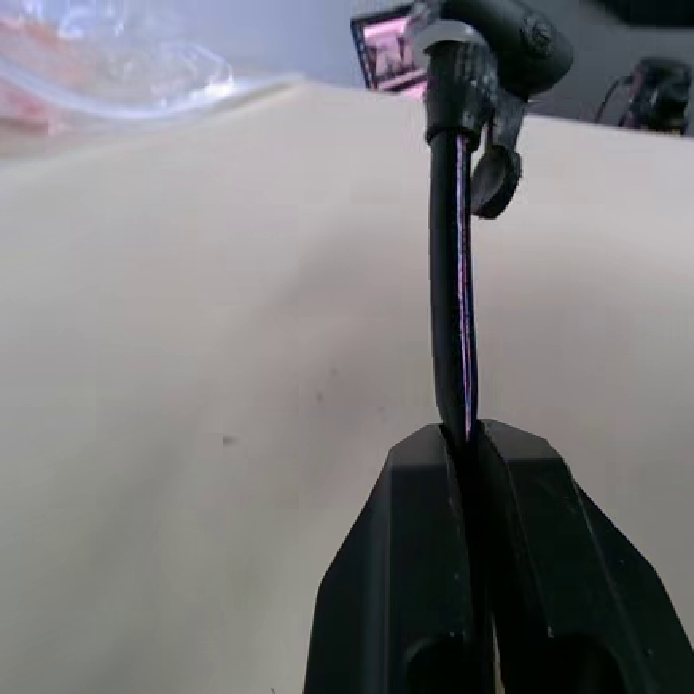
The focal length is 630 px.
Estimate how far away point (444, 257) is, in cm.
10.0
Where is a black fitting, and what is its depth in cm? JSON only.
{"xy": [462, 86], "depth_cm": 10.5}
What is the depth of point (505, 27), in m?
0.109
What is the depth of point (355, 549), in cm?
6.9
